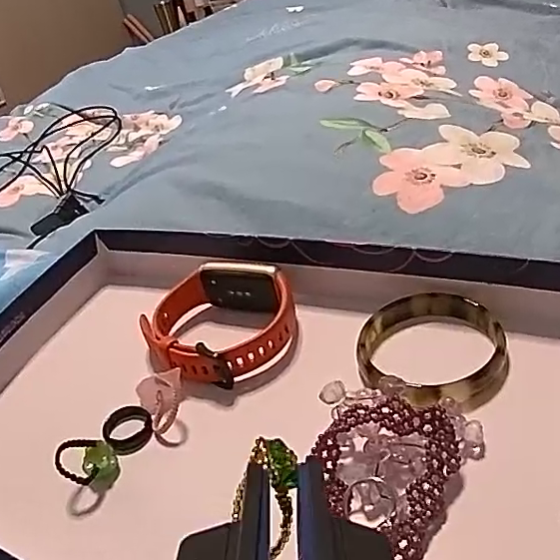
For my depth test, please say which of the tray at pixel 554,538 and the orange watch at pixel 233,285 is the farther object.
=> The orange watch
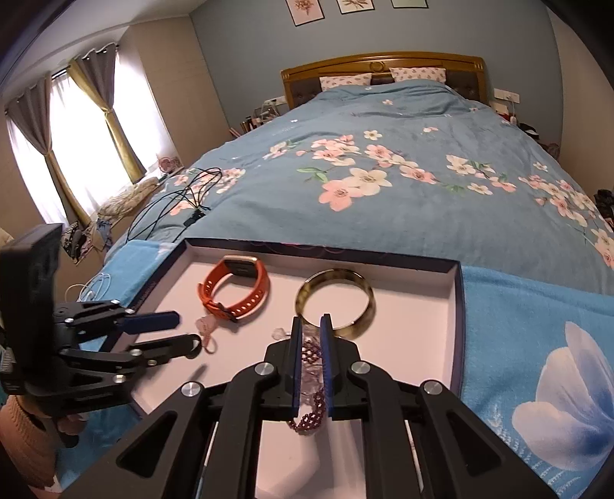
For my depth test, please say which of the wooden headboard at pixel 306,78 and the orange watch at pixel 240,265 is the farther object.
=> The wooden headboard
